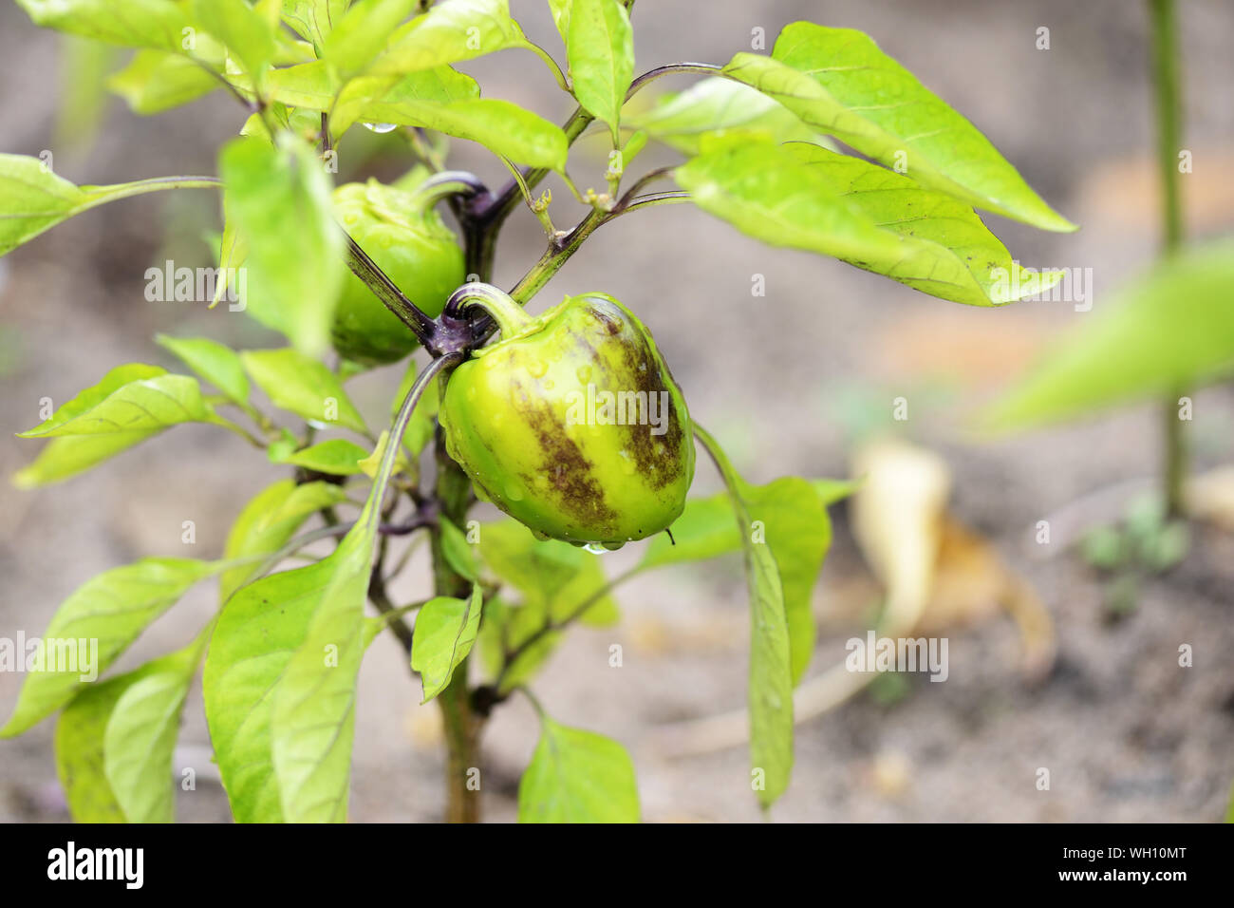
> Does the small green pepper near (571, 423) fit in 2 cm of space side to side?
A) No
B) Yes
A
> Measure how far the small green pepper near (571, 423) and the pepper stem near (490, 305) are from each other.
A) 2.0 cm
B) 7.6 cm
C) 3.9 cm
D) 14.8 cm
C
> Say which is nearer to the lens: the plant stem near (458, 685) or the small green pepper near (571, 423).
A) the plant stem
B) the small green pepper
B
